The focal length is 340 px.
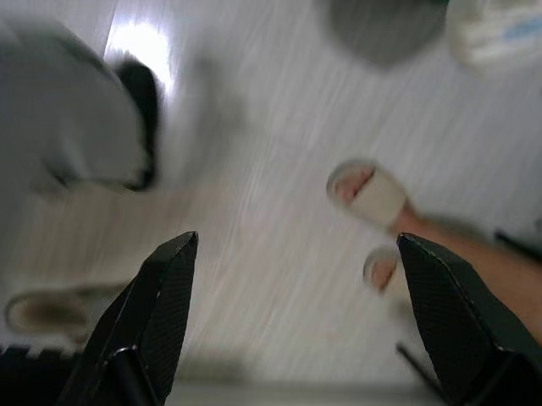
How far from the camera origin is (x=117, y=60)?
1.675ft

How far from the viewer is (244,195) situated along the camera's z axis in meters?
0.63

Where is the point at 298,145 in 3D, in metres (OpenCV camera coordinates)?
(0.050, -0.098, 0.631)

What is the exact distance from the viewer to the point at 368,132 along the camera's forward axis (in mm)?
658

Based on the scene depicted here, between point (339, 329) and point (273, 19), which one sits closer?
point (273, 19)

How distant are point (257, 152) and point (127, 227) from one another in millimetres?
261

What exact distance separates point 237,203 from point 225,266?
0.433ft

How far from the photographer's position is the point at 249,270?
26.96 inches

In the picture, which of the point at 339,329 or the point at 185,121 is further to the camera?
the point at 339,329

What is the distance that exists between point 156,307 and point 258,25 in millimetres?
557

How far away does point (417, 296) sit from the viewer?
9.9 centimetres

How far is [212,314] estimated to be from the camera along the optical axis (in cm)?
69.8

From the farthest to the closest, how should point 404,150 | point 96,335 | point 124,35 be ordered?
1. point 404,150
2. point 124,35
3. point 96,335

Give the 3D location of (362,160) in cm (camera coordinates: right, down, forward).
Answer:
(18.0, -7.6, 67.2)

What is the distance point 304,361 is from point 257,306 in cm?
21.5

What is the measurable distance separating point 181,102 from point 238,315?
0.44 m

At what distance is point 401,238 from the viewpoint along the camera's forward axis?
114 mm

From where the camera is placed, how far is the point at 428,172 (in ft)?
2.41

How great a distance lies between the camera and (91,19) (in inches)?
18.89

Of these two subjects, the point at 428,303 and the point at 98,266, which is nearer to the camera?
the point at 428,303

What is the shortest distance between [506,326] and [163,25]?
572 millimetres

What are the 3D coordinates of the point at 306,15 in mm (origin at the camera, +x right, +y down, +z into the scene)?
(57, -303, 561)

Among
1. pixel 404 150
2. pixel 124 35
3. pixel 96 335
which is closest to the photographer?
pixel 96 335
